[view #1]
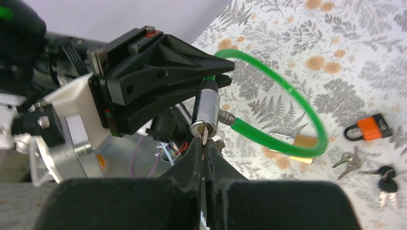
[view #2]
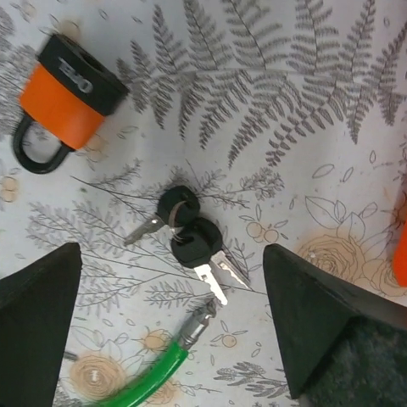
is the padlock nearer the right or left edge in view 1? right
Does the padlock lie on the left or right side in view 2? left
